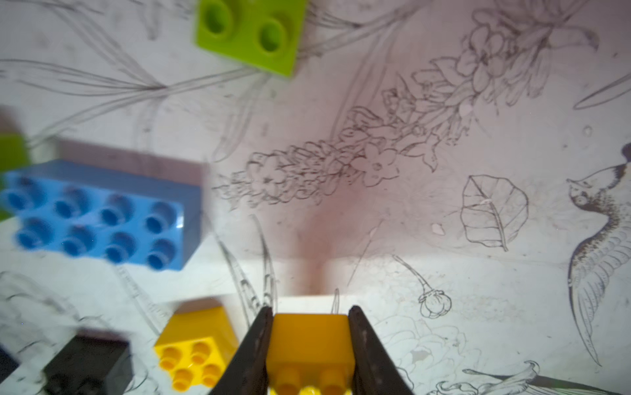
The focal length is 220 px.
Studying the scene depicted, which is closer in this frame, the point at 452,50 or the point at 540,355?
the point at 452,50

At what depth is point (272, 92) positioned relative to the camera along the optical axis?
0.303 feet

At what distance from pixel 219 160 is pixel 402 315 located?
134mm

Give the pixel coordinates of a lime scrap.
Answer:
(11, 153)

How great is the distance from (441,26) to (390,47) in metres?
0.021

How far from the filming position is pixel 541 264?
0.414 feet

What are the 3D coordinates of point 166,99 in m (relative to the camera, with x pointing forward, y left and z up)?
(0.092, 0.060, 0.036)

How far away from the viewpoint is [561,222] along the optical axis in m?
0.117

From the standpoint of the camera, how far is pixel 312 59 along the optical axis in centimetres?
8.9

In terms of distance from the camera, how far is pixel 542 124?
10.0 cm

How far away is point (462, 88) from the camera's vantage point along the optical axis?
0.308 feet

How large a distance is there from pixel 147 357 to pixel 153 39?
171mm

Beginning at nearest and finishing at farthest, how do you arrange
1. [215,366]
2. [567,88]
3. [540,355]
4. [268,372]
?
[268,372] → [567,88] → [215,366] → [540,355]

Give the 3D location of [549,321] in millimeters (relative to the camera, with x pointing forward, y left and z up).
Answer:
(142, -153, -77)

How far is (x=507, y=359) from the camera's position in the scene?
0.153m

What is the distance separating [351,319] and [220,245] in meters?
0.073

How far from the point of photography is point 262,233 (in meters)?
0.115

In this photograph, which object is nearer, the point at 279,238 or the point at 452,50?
the point at 452,50
